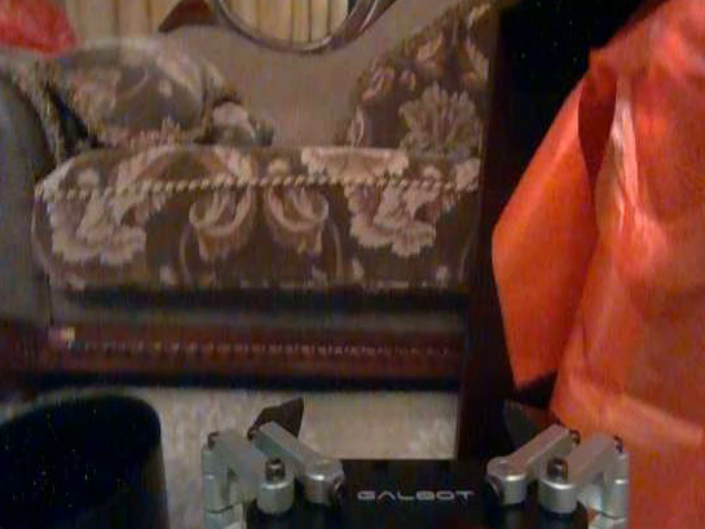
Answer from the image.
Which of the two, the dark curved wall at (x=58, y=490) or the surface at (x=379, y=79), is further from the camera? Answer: the surface at (x=379, y=79)
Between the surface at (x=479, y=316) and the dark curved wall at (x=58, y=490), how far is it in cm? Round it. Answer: roughly 64 centimeters
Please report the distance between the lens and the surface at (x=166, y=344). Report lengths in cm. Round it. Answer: roughly 102 centimeters
